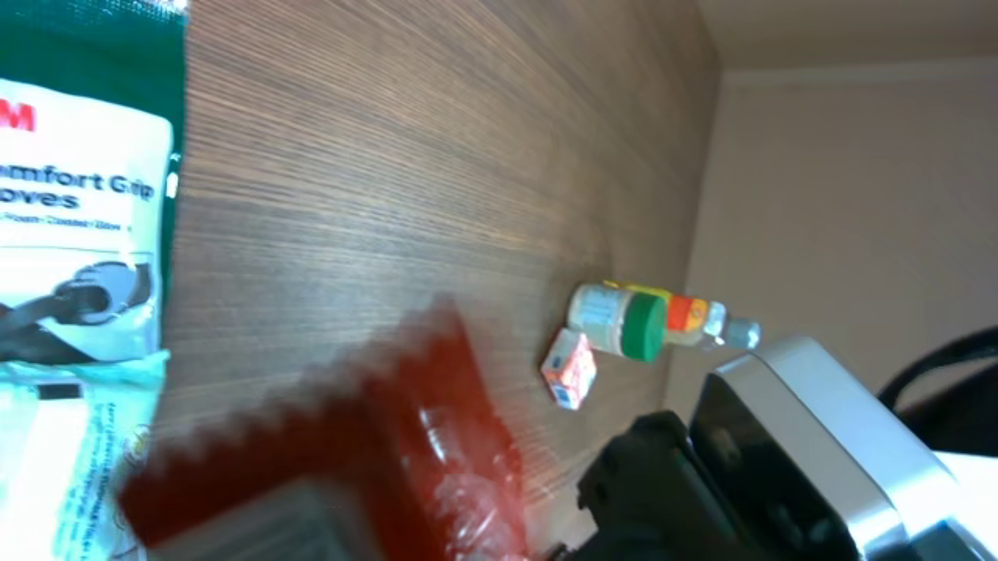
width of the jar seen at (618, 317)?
About 0.060 m
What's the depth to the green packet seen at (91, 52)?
About 0.160 m
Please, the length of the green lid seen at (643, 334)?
About 0.062 m
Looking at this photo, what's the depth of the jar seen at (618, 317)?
About 0.476 m
